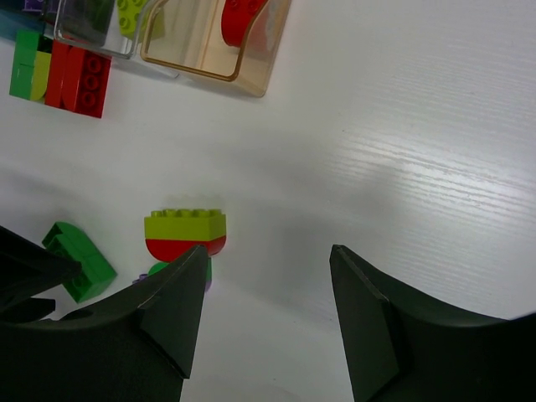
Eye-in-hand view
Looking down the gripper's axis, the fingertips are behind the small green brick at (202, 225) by 0.08 m.
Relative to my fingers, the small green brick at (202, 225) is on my left.
